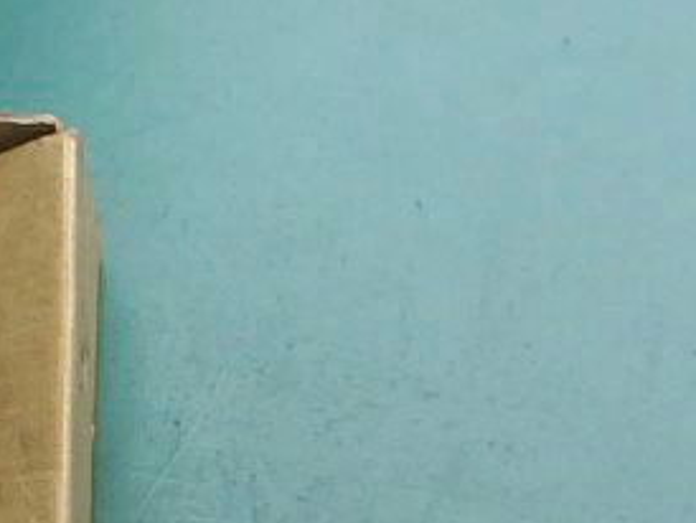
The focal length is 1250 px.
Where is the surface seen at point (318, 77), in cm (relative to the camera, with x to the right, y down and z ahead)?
(-1.1, -6.8, 46.7)

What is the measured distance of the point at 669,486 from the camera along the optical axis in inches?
17.13

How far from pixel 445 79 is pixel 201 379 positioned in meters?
0.146

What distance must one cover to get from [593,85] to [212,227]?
153 millimetres

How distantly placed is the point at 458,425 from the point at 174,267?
11.2cm

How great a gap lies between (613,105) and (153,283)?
183mm

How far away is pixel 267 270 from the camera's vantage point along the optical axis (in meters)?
0.441

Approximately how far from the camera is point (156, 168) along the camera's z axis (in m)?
0.448

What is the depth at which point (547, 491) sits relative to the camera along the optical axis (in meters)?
0.429

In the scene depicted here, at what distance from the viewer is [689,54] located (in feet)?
1.606

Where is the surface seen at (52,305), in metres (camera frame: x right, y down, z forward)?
(-0.079, 0.012, 0.328)

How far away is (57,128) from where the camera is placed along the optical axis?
34.3 centimetres

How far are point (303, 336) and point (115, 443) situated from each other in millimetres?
74

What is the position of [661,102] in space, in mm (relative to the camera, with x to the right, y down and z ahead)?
(115, -59, 481)

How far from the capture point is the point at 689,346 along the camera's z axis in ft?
1.483

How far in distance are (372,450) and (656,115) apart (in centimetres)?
16.6

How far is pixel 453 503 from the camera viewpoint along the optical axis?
0.424 metres

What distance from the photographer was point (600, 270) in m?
0.457
